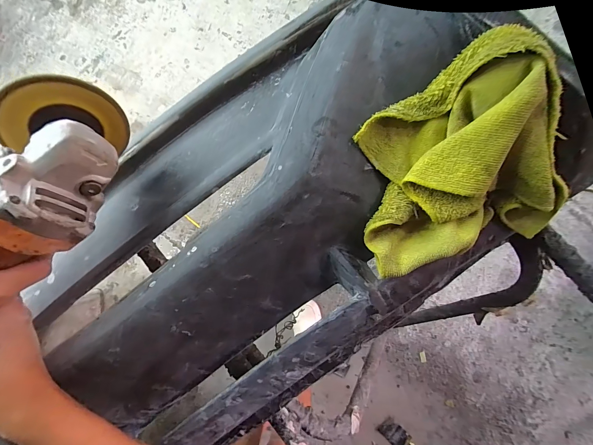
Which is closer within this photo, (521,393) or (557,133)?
(557,133)

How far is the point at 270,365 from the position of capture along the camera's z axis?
0.928ft

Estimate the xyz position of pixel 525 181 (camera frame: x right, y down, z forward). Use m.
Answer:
(0.216, -0.038, 0.269)

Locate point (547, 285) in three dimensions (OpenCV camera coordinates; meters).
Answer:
(0.842, 0.211, 0.956)

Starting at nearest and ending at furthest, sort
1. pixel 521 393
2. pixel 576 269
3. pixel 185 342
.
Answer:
pixel 185 342, pixel 576 269, pixel 521 393

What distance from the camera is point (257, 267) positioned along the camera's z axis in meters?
0.26

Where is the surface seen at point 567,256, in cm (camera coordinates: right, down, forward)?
(34.0, 4.3, 35.7)

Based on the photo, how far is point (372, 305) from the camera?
28.7 centimetres

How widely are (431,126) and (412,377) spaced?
984mm

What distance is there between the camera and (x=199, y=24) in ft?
4.21

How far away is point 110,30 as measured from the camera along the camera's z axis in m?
1.27

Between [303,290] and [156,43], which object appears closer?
[303,290]

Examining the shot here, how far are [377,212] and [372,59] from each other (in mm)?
147

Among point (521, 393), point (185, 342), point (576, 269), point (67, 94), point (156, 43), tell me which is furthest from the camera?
point (156, 43)

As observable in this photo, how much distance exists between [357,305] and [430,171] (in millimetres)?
144

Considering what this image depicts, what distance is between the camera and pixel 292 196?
24.1 centimetres

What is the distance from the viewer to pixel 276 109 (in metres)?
0.29

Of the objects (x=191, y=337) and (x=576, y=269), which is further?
(x=576, y=269)

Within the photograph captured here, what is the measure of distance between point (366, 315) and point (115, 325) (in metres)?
0.23

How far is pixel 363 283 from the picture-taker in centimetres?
27.4

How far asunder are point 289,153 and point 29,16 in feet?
6.07

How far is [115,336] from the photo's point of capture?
9.88 inches

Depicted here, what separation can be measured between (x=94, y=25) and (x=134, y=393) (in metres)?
1.63
